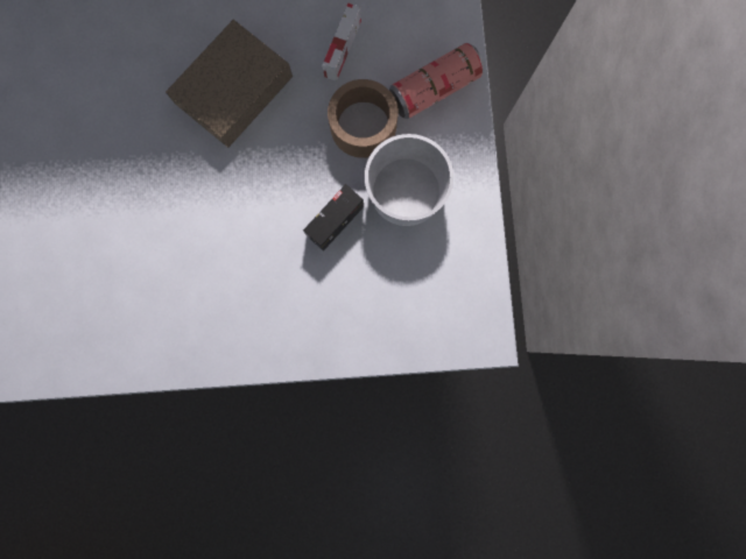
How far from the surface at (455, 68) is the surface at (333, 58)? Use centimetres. 17.5
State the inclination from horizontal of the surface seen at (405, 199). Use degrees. 0
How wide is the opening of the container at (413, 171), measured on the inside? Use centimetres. 11.1
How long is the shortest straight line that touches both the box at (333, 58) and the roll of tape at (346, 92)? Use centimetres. 3.2
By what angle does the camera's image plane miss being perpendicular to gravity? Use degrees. 7
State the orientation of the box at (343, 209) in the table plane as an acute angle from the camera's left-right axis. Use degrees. 48
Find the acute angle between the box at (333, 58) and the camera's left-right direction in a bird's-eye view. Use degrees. 69
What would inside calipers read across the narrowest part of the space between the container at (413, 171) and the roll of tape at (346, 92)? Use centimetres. 1.0
